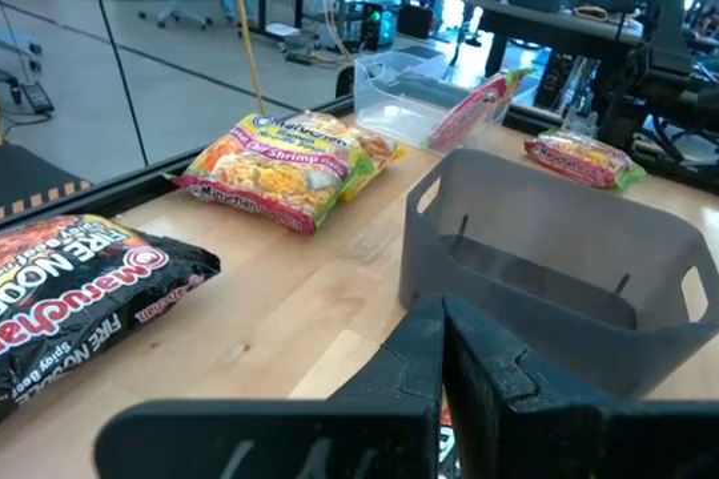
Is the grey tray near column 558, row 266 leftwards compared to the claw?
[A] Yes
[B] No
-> B
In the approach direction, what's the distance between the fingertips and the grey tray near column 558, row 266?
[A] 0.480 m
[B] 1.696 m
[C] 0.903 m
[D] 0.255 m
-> D
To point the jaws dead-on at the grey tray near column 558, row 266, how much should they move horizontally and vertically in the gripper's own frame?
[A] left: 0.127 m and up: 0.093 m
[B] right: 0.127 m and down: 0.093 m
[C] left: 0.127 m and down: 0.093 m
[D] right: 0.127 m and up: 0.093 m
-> B
